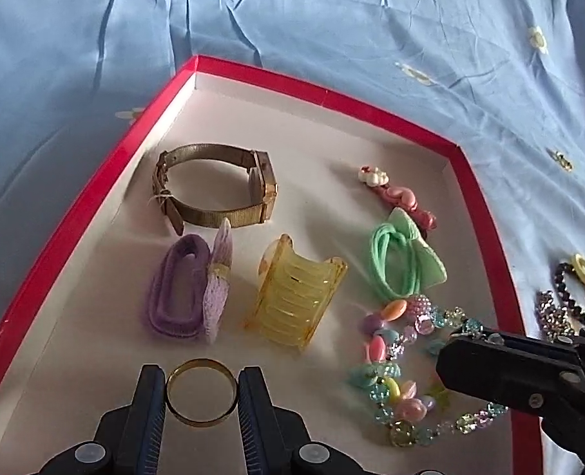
### Who's farther from the camera here, the spot at pixel (227, 405) or the spot at pixel (432, 186)?
The spot at pixel (432, 186)

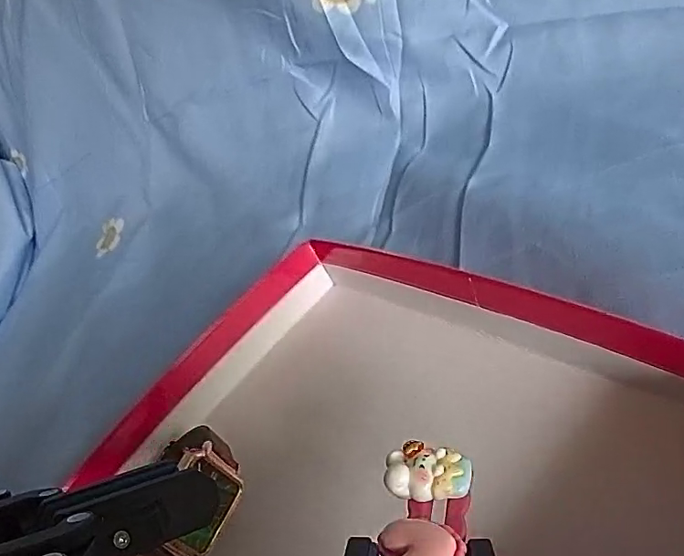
### Who's farther from the camera here, the flowered sheet at (585, 57) or the spot at pixel (310, 33)?
The spot at pixel (310, 33)

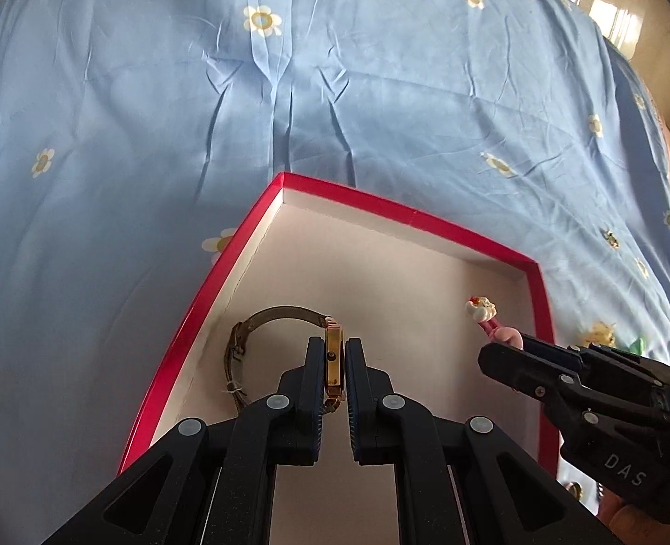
### Who's farther from the camera here, the spot at pixel (424, 152) or the brown strap at (272, 314)?
The spot at pixel (424, 152)

